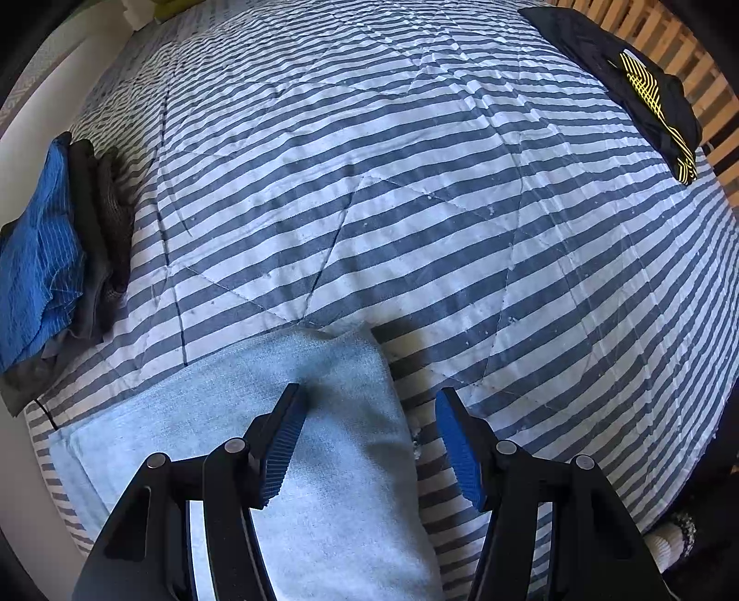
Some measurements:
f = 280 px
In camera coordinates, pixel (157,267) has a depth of 6.4 in.
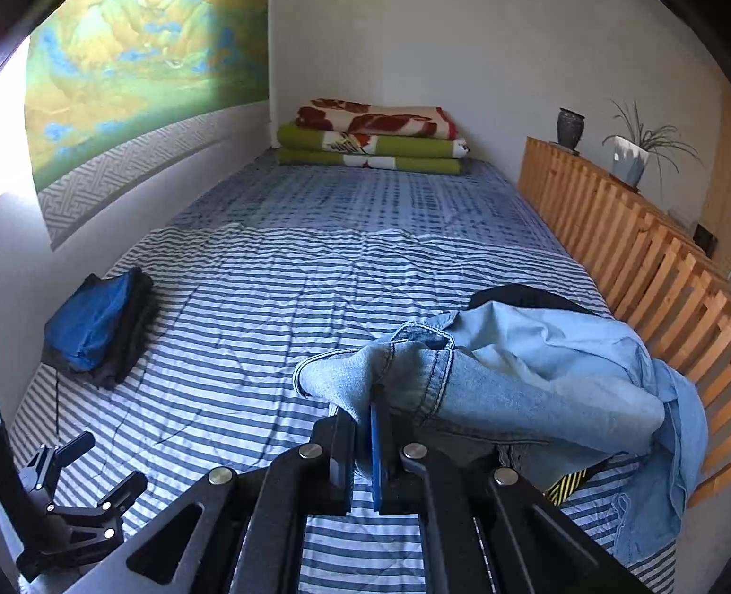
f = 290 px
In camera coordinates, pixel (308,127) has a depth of 45.8 in.
